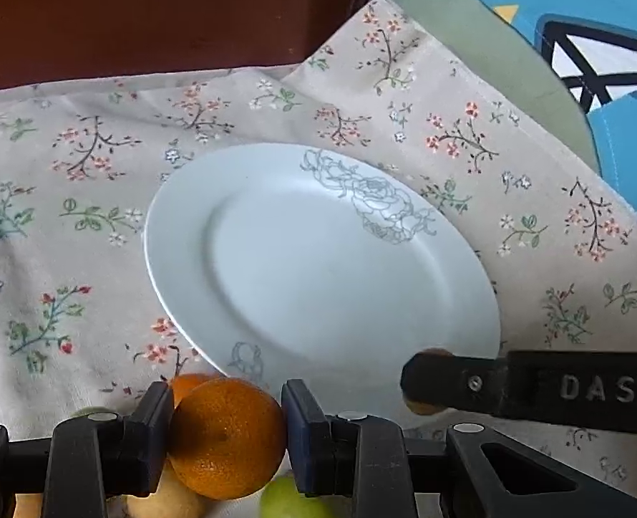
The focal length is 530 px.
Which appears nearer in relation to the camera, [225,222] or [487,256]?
[225,222]

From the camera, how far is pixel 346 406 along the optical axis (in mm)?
228

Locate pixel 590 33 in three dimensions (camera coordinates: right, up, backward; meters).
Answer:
(0.186, 0.146, -0.300)

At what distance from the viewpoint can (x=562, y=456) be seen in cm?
26.1

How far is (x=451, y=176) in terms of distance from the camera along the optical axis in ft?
1.316

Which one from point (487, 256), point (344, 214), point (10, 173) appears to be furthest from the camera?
point (487, 256)

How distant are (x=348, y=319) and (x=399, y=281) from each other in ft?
0.164

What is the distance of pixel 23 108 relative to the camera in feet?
0.975

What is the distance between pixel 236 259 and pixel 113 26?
18.9 cm

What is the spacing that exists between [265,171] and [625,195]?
237 millimetres

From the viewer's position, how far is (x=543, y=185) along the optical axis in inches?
13.69

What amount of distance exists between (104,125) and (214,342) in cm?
17.3

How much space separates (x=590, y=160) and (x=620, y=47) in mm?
79

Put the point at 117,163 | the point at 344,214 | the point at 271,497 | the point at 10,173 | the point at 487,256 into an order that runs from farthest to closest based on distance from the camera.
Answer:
the point at 487,256 > the point at 344,214 > the point at 117,163 > the point at 10,173 > the point at 271,497

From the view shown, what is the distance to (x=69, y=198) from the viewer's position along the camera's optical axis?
0.895ft

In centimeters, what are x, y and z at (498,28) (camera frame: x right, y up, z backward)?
(13.7, 16.7, -35.3)

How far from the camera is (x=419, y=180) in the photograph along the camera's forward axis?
0.395 meters

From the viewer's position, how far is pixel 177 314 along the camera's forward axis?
22.6 centimetres

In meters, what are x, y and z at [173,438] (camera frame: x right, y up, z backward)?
(-0.036, -0.047, -0.129)

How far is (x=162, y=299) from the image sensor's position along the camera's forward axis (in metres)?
0.229

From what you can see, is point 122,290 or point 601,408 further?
point 122,290

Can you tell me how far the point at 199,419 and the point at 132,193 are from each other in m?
0.196

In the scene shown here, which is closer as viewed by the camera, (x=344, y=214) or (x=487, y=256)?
(x=344, y=214)
